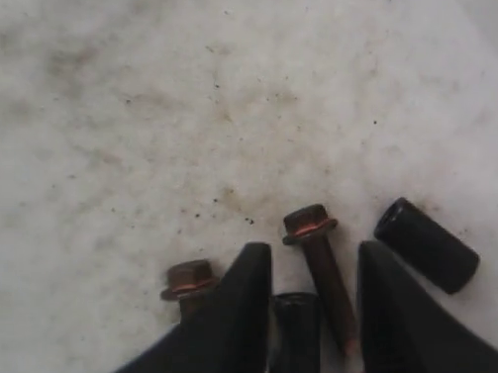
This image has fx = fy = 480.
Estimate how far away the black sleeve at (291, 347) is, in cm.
15.7
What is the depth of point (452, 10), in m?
0.20
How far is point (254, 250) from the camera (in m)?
0.11
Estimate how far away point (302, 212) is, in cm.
16.9
